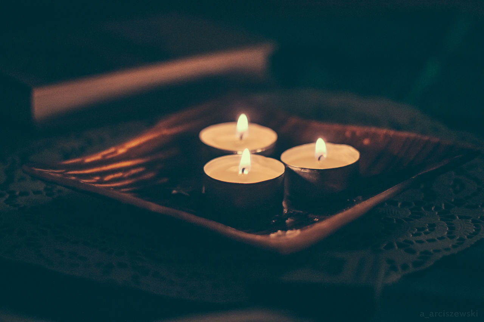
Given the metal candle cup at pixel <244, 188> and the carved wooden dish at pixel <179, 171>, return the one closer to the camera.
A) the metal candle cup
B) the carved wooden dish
A)
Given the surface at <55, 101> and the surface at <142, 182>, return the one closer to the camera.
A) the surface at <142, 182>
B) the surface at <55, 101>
A)
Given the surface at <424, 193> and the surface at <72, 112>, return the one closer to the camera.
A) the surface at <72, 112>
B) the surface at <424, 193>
B)
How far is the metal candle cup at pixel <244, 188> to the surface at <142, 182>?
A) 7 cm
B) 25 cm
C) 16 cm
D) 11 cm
A)
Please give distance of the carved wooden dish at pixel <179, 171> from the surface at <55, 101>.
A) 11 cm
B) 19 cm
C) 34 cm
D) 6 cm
A)
